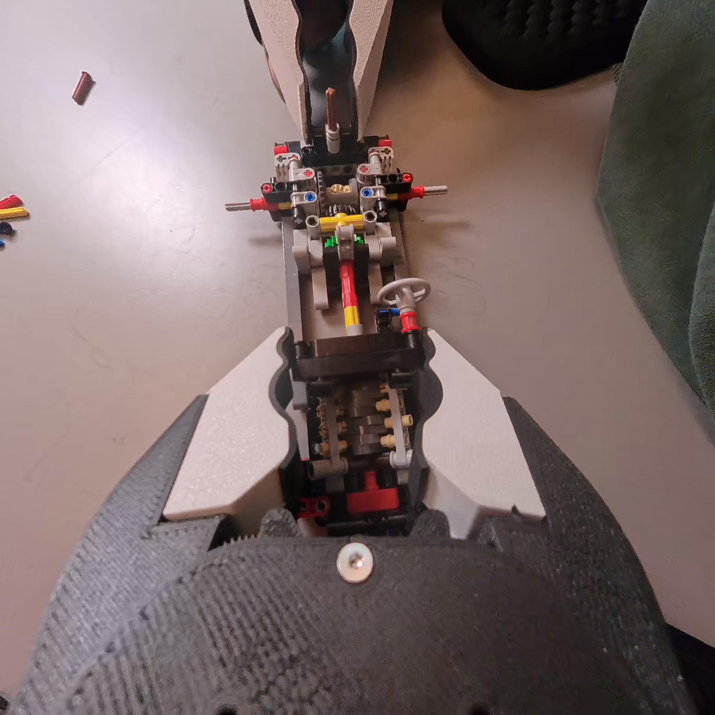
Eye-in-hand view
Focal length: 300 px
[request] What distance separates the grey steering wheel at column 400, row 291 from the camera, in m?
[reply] About 0.144m from the camera.
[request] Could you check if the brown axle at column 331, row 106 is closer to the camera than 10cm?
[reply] no
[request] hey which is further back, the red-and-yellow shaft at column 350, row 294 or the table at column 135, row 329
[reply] The table, by depth.
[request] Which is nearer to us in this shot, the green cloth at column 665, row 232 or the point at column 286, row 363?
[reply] The closer one is the point at column 286, row 363.
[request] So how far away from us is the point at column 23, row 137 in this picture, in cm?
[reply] I'd say 20.9cm.
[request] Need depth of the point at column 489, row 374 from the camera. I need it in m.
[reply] Close to 0.175m.
